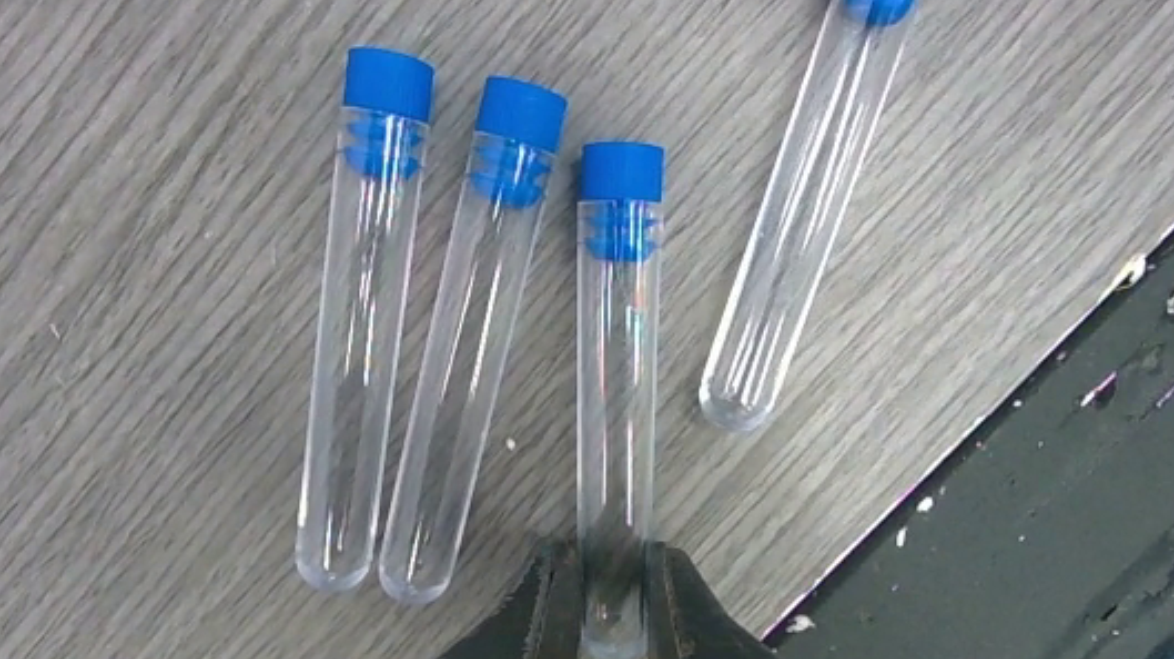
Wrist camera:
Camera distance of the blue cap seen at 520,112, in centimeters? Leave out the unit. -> 12.7
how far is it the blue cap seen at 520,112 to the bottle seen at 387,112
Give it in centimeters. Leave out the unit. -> 1.9
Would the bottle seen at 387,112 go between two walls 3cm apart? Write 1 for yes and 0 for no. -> 1
